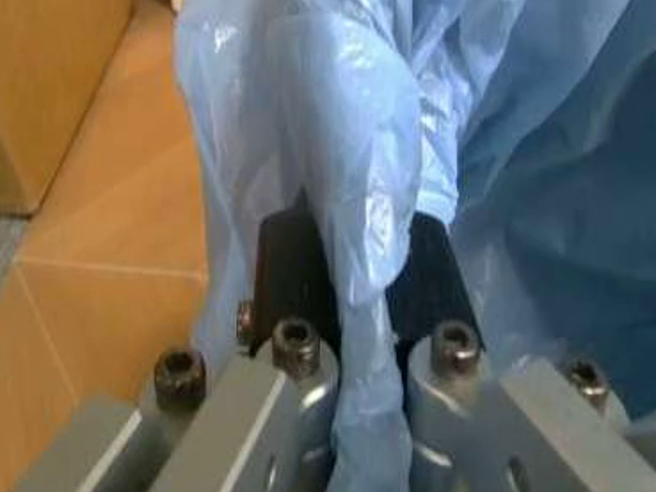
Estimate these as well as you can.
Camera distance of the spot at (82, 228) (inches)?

~24.0 in

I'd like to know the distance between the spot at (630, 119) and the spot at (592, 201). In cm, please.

~3.5 cm

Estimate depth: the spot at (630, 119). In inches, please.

~8.8 in

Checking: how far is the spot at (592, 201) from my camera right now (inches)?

~9.9 in

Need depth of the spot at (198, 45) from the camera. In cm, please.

~12.5 cm

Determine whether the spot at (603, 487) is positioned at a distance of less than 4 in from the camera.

yes

